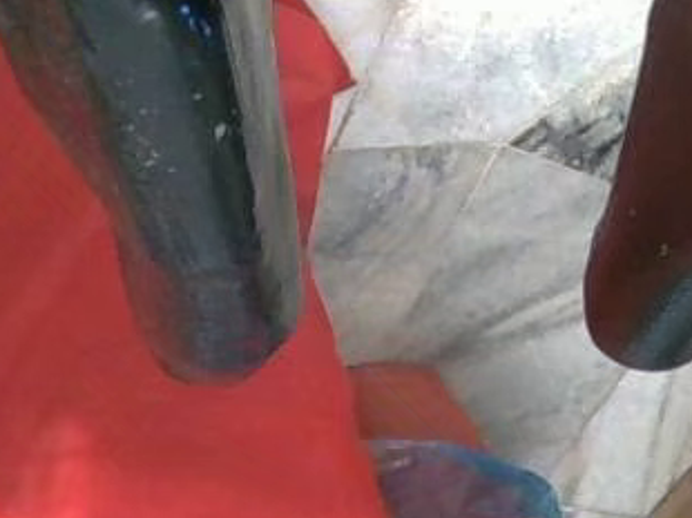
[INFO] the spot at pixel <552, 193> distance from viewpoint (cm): 82.6
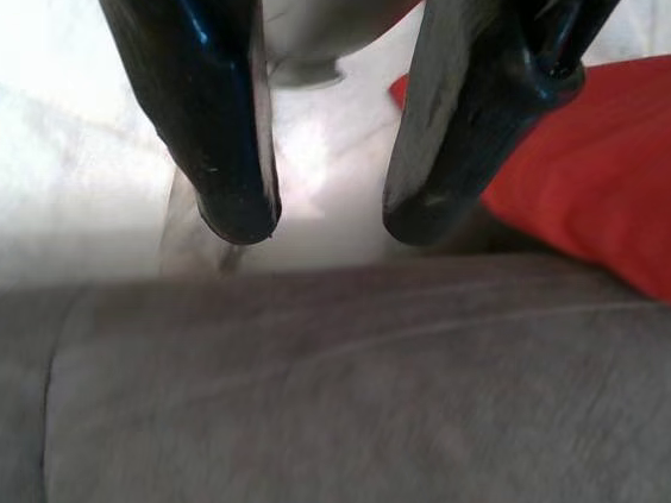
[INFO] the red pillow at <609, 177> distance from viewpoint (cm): 29.2
